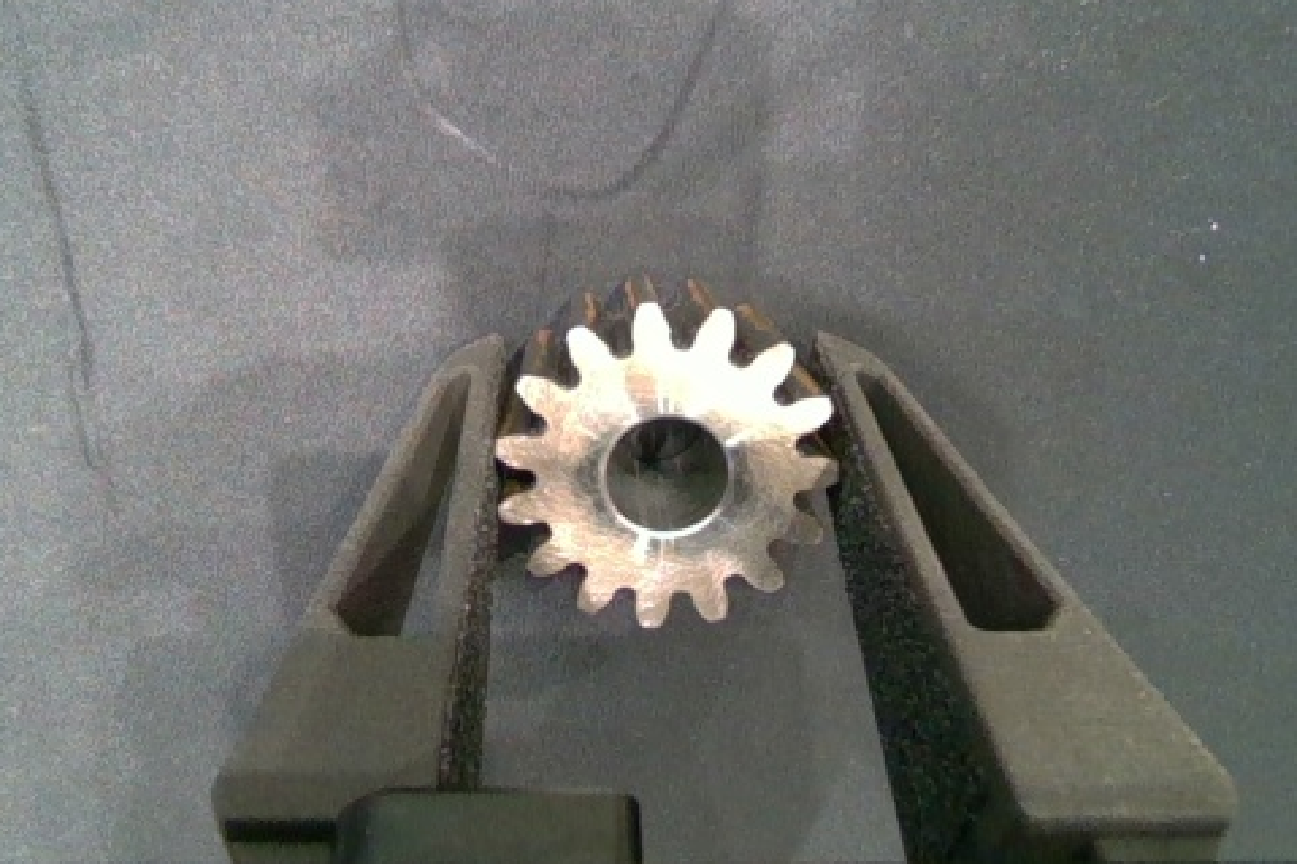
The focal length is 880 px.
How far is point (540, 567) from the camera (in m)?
0.11
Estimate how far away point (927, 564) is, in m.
0.08
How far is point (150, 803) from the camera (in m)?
0.15
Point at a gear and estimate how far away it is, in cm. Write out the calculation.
Position in the image: (664, 459)
Edges: (631, 589), (710, 302)
Span in pixels = √((710 - 631)² + (589 - 302)²) = 298 px
Real span ≈ 3.5 cm
Distance from the camera = focal length × real span / span in pixels = 880 × 3.5 / 298 = 10.3 cm
